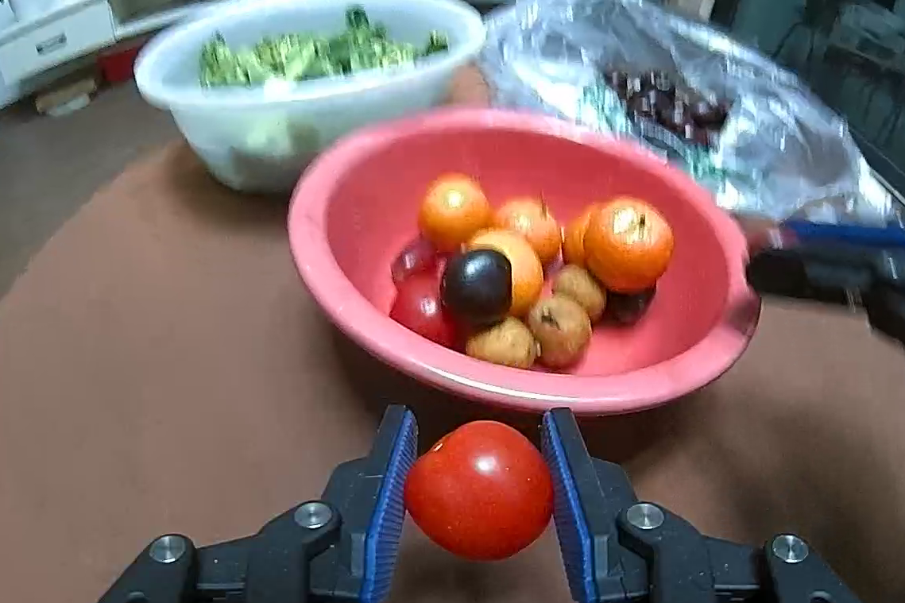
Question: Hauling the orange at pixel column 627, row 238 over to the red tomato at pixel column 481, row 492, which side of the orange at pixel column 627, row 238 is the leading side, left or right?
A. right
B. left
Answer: B.

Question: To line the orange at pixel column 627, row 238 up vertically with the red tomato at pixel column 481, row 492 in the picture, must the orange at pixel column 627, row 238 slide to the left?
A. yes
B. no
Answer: A.

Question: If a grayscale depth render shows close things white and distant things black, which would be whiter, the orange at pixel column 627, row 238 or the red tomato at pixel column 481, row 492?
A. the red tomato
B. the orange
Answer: A.

